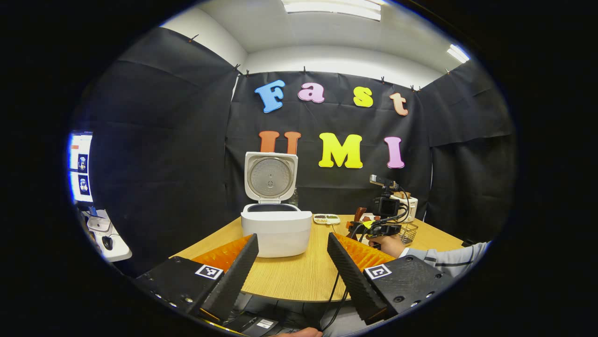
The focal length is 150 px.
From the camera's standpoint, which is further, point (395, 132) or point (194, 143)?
point (395, 132)

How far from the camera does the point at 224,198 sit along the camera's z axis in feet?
3.273

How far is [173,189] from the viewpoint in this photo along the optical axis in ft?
2.006

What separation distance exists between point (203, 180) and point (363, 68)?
5.844 ft

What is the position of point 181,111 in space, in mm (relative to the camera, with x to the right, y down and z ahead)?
(-691, -396, 607)

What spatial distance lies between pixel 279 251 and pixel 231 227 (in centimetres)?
33.3

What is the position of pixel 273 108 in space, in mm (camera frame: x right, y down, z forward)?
(-198, -555, 1073)

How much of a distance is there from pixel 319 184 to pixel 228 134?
80.2cm

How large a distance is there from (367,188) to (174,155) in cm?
128.1

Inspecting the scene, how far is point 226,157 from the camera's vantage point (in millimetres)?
1028

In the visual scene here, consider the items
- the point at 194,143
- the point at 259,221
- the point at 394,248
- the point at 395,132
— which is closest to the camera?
the point at 394,248

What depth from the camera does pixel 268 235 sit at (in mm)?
362

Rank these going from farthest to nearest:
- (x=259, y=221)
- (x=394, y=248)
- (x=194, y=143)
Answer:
1. (x=194, y=143)
2. (x=259, y=221)
3. (x=394, y=248)

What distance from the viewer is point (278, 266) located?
348 mm

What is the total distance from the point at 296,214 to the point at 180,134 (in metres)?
0.810

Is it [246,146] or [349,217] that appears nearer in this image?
[349,217]

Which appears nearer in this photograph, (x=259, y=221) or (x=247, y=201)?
(x=259, y=221)

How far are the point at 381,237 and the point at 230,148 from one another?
108.5cm

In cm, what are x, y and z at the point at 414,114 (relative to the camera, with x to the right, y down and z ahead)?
(100.0, -54.8, 90.8)

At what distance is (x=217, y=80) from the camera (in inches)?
31.88

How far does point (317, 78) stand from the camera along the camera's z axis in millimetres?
1049

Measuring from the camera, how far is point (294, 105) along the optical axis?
3.505 ft

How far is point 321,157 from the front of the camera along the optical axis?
1.045 meters
